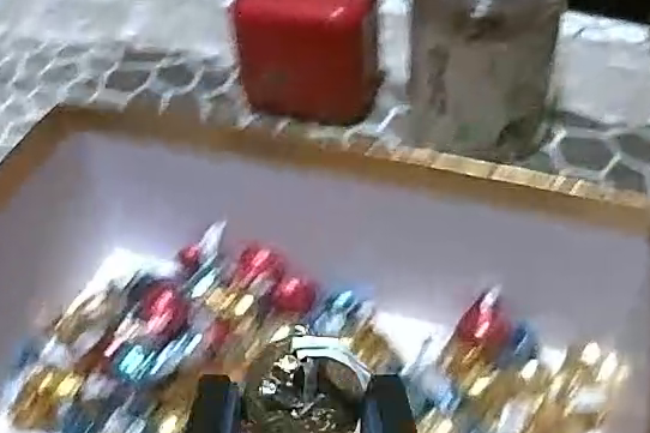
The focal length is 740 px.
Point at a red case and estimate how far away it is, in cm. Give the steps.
Location: (302, 23)
Edges: (235, 43), (377, 43)
Span in pixels = 377 − 235 = 142 px
True span ≈ 7.9 cm
Depth = focal length × true span ÷ span in pixels = 740 × 7.9 ÷ 142 = 41.2 cm
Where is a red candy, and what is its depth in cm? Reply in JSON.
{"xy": [296, 293], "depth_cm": 31.9}
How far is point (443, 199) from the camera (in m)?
0.27
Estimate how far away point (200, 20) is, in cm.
53.6
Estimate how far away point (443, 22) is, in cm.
35.0
